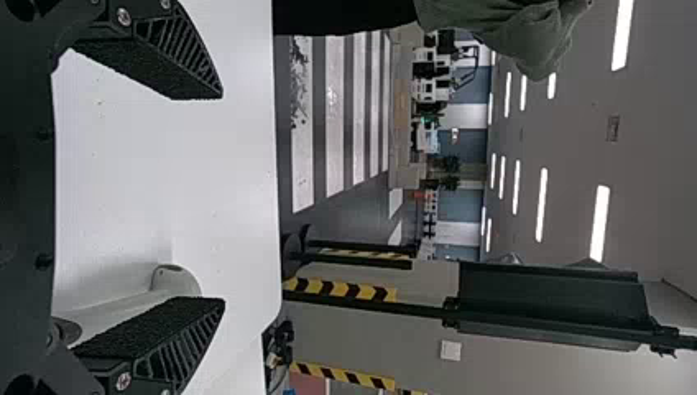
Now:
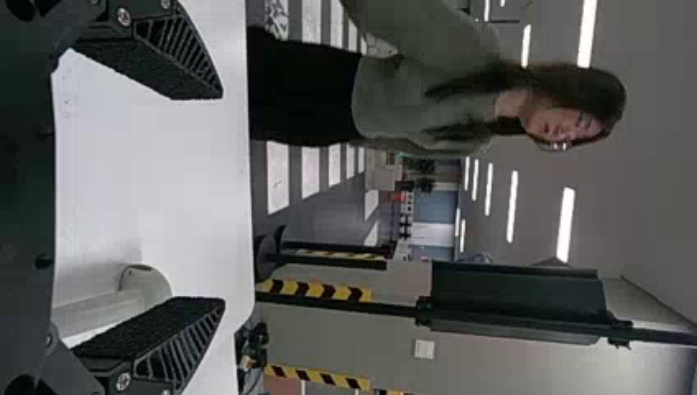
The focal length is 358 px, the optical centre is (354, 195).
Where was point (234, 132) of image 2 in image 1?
[261, 131]
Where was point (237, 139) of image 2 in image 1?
[264, 137]
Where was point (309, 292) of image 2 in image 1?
[334, 290]
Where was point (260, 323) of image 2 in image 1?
[285, 321]
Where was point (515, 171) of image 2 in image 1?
[544, 169]
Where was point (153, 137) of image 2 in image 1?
[182, 136]
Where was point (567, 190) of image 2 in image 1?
[601, 187]
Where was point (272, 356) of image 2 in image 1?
[297, 353]
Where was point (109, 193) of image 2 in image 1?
[139, 193]
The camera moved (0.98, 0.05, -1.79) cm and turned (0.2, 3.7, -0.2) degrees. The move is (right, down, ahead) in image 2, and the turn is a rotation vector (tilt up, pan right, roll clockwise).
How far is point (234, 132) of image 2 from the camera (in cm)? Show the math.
Match in image 1: (261, 131)
Lens distortion: small
Corrected for the turn = (261, 131) rotated by (-0.2, -3.7, 0.2) degrees = (236, 131)
Parallax in x = 236 - 234 = 2 px, too small to triangulate
Estimated depth ≈ 68.2 cm
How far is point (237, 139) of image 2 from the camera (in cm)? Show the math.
Match in image 1: (264, 137)
Lens distortion: small
Corrected for the turn = (264, 137) rotated by (-0.2, -3.7, 0.2) degrees = (239, 137)
Parallax in x = 239 - 237 = 2 px, too small to triangulate
Estimated depth ≈ 69.7 cm
